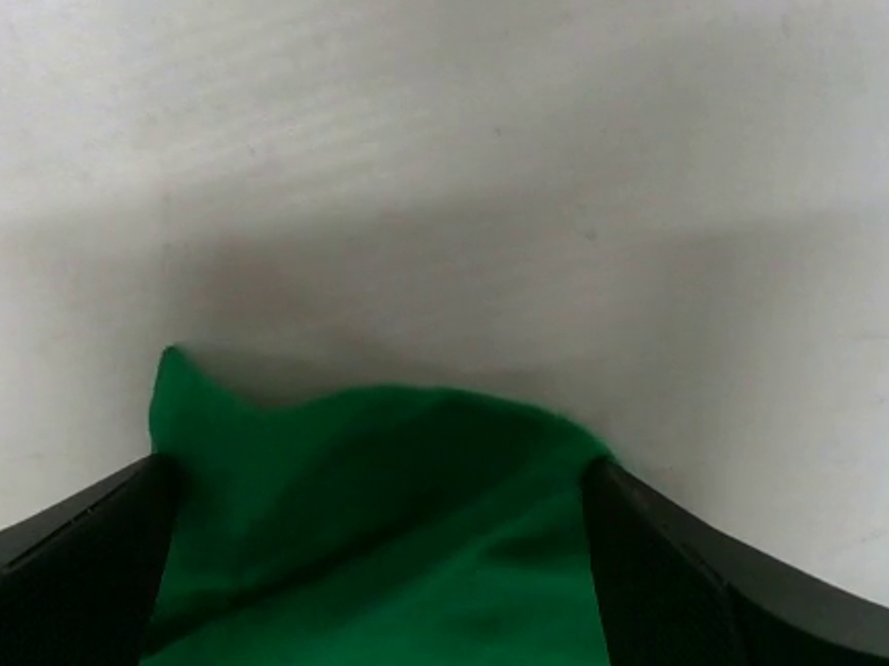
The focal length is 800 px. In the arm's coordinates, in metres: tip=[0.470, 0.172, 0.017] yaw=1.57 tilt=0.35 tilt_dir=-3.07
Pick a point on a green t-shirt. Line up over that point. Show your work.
Green t-shirt: at (370, 660)
Going straight down, the gripper lands at: (377, 475)
Offset right in the picture ≈ -0.001 m
Offset up in the picture ≈ -0.045 m
Picture right, in the arm's axes = (cos(yaw), sin(yaw)) = (cos(1.57), sin(1.57)) = (0.001, 1.000)
Picture up, in the arm's axes = (-sin(yaw), cos(yaw)) = (-1.000, 0.001)
Move = offset right × picture right + offset up × picture up = -0.001 × (0.001, 1.000) + (-0.045) × (-1.000, 0.001) = (0.045, -0.001) m
Goal = tip + move = (0.470, 0.172) + (0.045, -0.001) = (0.515, 0.171) m
Length of the move = √(0.045² + (-0.001)²) = 0.045 m
Already lined up (within 0.02 m)? 0.045 ≥ 0.02, so no
